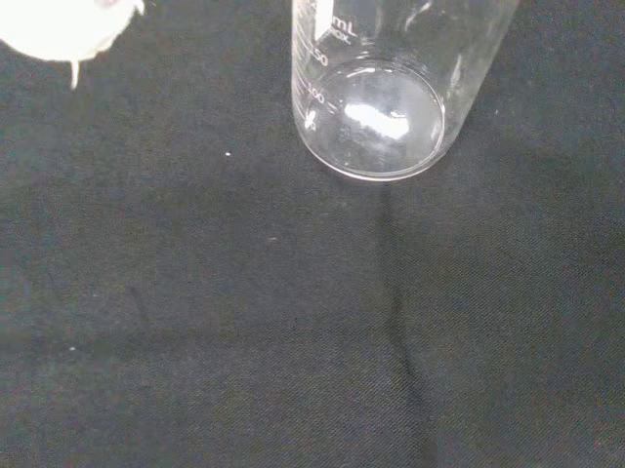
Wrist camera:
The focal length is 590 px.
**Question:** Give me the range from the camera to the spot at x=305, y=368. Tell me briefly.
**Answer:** In camera coordinates, the spot at x=305, y=368 has a depth of 19.4 cm.

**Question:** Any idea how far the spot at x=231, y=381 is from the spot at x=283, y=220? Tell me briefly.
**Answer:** The spot at x=231, y=381 and the spot at x=283, y=220 are 5.9 cm apart.

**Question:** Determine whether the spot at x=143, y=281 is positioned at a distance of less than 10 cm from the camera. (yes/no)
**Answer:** No.

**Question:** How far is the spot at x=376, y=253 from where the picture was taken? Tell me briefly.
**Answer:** The distance from the camera to the spot at x=376, y=253 is 21.0 cm.

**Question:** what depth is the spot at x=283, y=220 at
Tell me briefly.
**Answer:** The distance from the camera to the spot at x=283, y=220 is 21.3 cm.

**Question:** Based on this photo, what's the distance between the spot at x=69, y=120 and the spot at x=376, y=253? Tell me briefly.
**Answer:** The Euclidean distance from the spot at x=69, y=120 to the spot at x=376, y=253 measures 12.4 cm.

